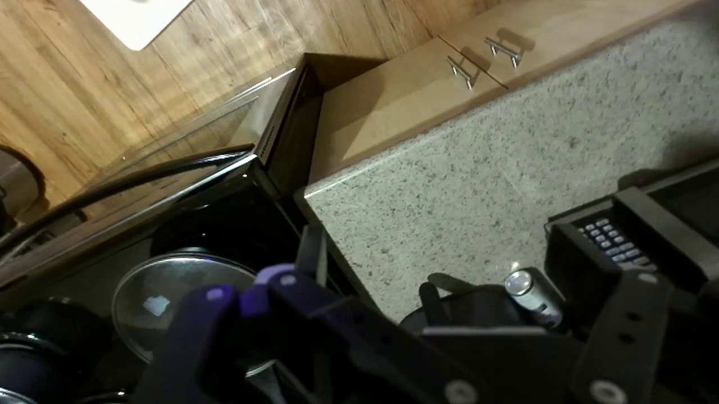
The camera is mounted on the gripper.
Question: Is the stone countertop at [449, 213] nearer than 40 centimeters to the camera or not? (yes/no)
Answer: no

